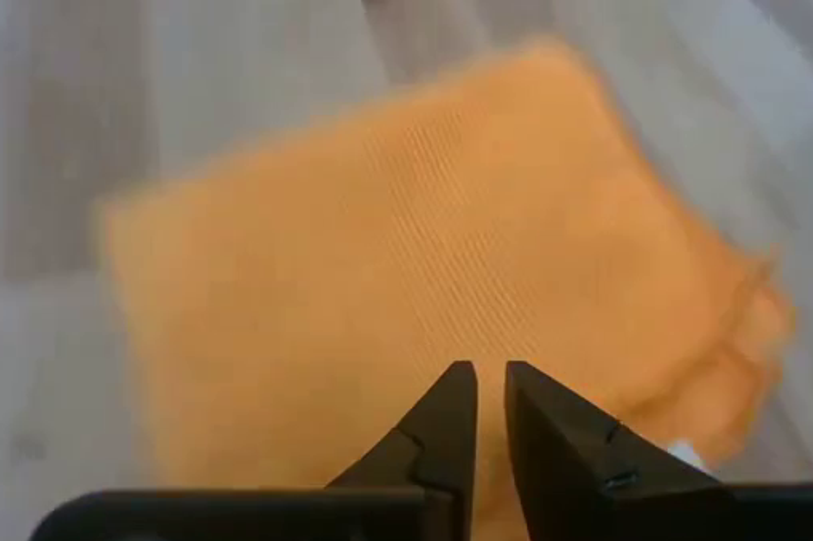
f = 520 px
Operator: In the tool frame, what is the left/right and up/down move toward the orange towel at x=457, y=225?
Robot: left by 0.5 centimetres and up by 1.9 centimetres
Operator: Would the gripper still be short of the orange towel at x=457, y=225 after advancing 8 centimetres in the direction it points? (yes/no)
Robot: no
